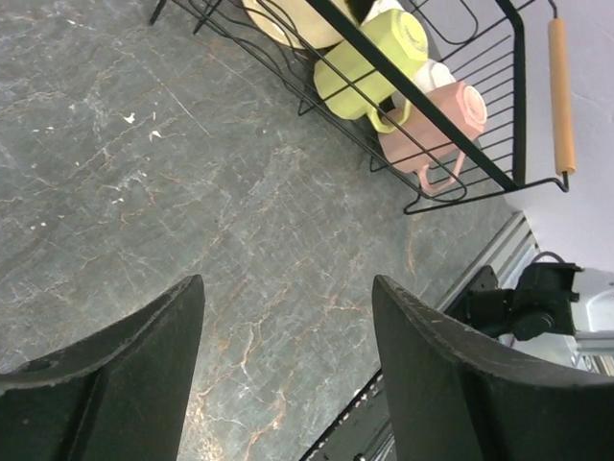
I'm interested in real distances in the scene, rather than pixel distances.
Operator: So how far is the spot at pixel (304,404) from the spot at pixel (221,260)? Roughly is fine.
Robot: 0.16 meters
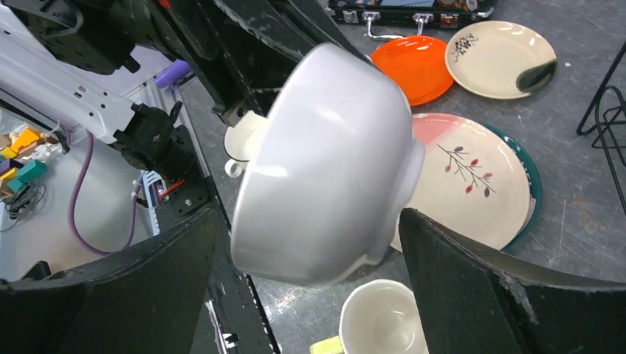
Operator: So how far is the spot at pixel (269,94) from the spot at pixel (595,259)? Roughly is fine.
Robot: 0.39 meters
